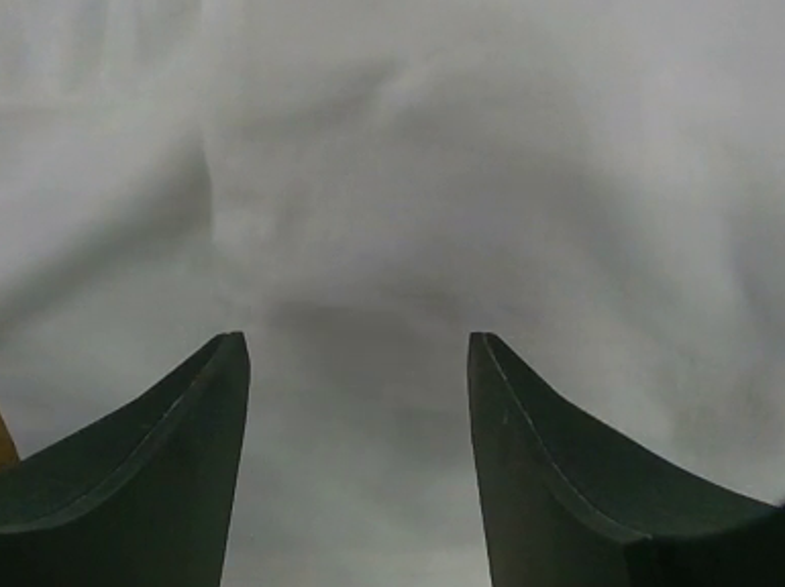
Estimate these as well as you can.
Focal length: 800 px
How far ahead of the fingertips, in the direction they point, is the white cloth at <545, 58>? ~3.6 cm.
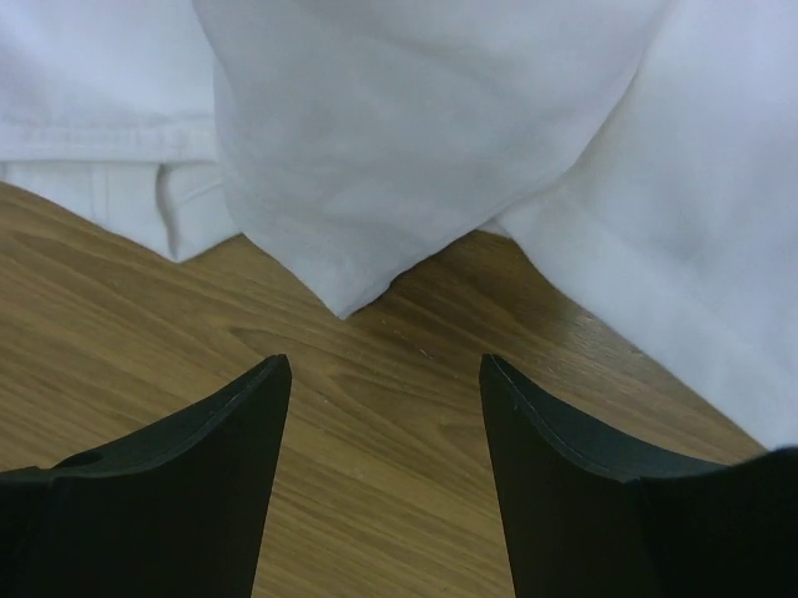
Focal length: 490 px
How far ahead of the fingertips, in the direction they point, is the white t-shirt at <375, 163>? ~4.9 cm.
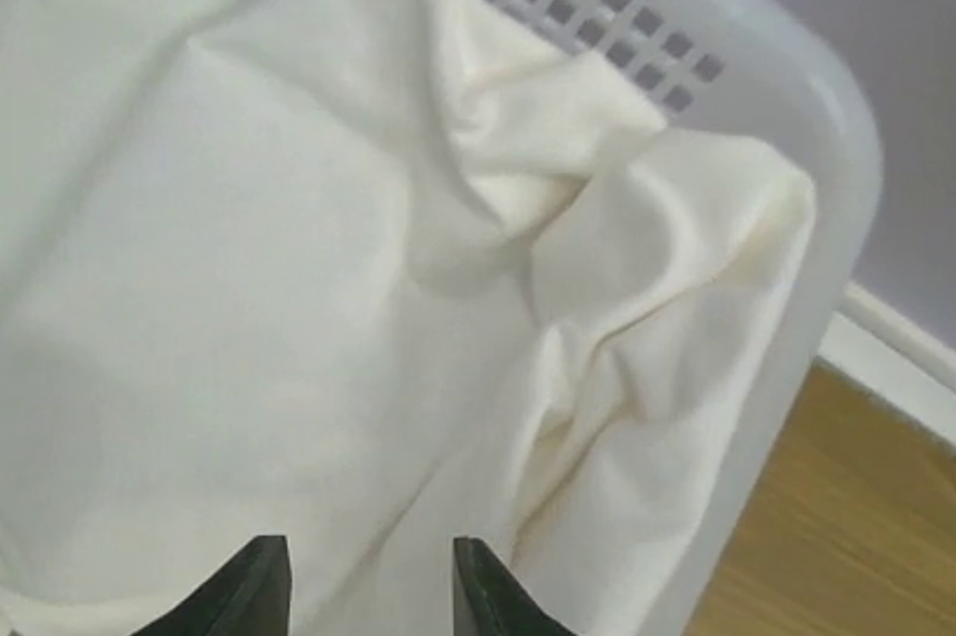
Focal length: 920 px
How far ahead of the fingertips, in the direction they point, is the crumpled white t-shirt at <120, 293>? ~11.9 cm.
